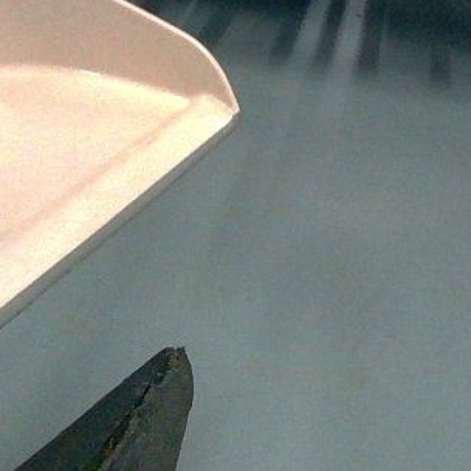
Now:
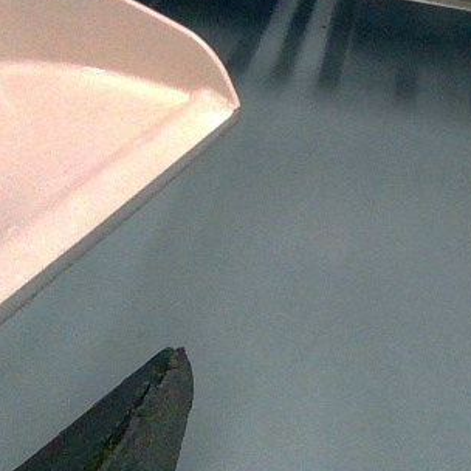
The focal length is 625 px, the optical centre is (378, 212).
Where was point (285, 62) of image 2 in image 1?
[325, 48]
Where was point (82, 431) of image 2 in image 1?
on the gripper
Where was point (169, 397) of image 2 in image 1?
on the gripper
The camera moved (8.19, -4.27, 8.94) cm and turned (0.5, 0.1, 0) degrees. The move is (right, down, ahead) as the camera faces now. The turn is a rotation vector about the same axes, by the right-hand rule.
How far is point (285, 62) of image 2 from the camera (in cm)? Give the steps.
Same point in image 1: (325, 48)
Lens distortion: small
With the camera's turn undone = (325, 48) rotated by (-0.5, -0.1, 0) degrees = (324, 54)
Parallax in x = 324 - 285 = 39 px
Pixels from centre = 324 - 378 = -54 px
Depth = (focal length * move right - pixels from centre * move ahead) / parallax = (625 * 8.19 - (-54) * 8.94) / 39 = (5118.75 - (-482.76)) / 39 = 5601.51 / 39 = 143.6 cm
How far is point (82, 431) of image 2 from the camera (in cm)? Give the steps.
Same point in image 1: it moves with the camera, so can't triangulate
Estimated depth ~ 8.0 cm
